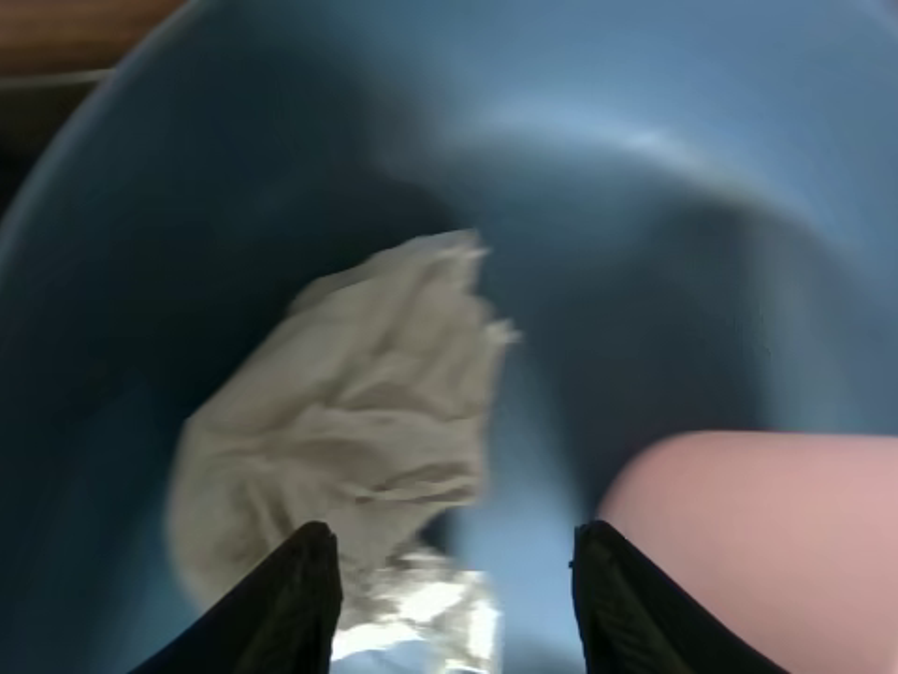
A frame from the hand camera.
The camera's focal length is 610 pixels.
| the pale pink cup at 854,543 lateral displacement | 5.3 centimetres to the right |
